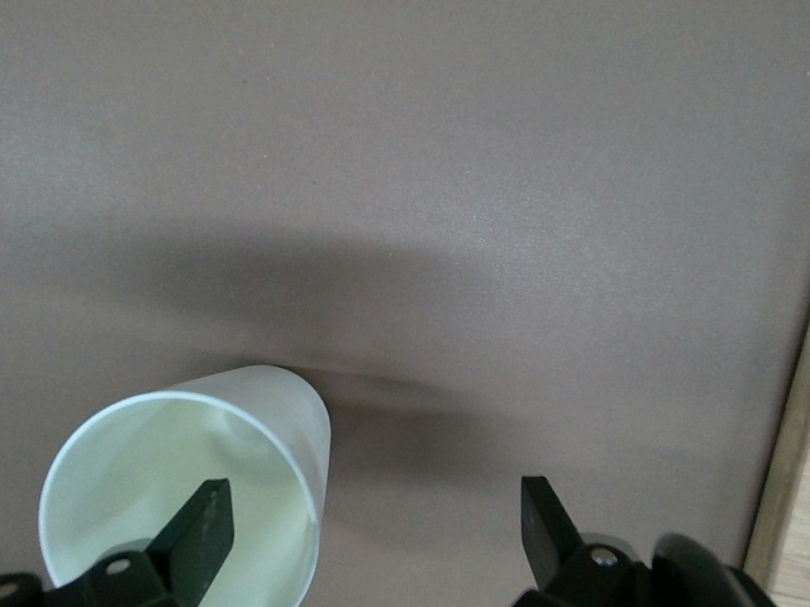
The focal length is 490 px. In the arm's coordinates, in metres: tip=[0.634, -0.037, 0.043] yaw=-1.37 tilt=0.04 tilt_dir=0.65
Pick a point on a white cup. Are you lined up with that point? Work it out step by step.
White cup: pixel (117, 468)
Where the gripper would land: (383, 438)
Gap right in the image ≈ -0.083 m
Gap up in the image ≈ 0.010 m, after correcting for the viewing angle (in raw pixels, the point is below the landing spot)
Image right, in the arm's axes = (cos(yaw), sin(yaw)) = (cos(-1.37), sin(-1.37)) = (0.199, -0.980)
Image up, in the arm's axes = (-sin(yaw), cos(yaw)) = (0.980, 0.199)
Move = gap right × image right + gap up × image up = -0.083 × (0.199, -0.980) + 0.010 × (0.980, 0.199) = (-0.007, 0.083) m
Goal = tip + move = (0.634, -0.037) + (-0.007, 0.083) = (0.627, 0.046) m
Length of the move = √((-0.007)² + 0.083²) = 0.083 m
Lined up (within 0.02 m)? 0.083 ≥ 0.02, so no
